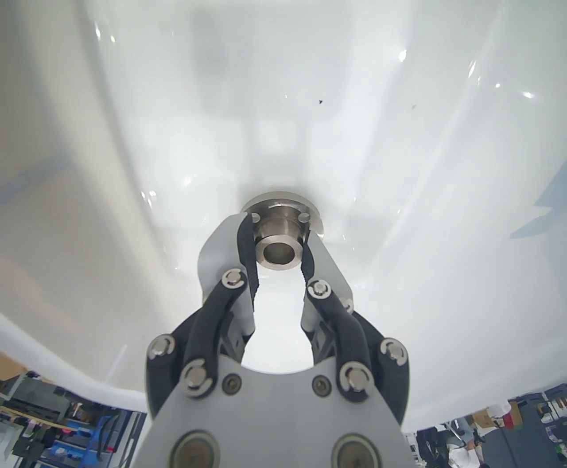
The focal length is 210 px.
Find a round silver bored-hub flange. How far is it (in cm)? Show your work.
Pixel: (284, 216)
Opposite edges: (274, 192), (296, 265)
Apparent size = √((296 - 274)² + (265 - 192)²) = 76 px
Actual size ≈ 4.8 cm
Distance from the camera = focal length × actual size / apparent size = 210 × 4.8 / 76 = 13.3 cm
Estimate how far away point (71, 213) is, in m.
0.12
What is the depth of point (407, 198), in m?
0.13
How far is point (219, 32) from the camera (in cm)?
8.3
